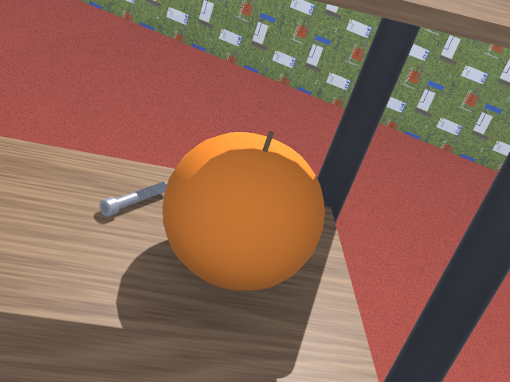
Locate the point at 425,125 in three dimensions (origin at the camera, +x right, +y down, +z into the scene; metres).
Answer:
(0.715, -0.275, 3.496)

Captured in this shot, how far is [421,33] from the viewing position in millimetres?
3314

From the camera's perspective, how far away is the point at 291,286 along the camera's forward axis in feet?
1.427

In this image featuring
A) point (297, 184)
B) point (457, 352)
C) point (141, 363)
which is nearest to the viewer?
point (457, 352)

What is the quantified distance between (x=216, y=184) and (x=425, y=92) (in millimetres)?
3159

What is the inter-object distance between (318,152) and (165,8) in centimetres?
97.2

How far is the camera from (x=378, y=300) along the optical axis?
8.428 ft

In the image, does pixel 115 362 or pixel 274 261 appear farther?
pixel 274 261

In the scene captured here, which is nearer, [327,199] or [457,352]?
[457,352]

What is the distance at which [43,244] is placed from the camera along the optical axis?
1.334 feet

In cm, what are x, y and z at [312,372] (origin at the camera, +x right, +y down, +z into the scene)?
(2.7, 8.4, 38.9)

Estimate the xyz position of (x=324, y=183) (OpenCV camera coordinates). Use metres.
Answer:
(0.042, -0.005, 0.500)

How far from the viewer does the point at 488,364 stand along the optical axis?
97.23 inches

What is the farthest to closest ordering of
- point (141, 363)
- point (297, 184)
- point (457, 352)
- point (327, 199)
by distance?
point (327, 199) → point (297, 184) → point (141, 363) → point (457, 352)

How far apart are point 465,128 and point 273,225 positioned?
3206 mm

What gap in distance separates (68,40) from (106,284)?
3.098 m

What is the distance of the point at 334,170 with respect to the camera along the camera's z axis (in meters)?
0.493

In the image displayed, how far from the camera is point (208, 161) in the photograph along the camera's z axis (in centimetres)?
38.6

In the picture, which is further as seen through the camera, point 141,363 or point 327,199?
point 327,199

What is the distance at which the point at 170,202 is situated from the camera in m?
0.393

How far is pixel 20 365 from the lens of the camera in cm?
34.4

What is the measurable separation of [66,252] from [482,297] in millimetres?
199

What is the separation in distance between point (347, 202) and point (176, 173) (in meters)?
2.600
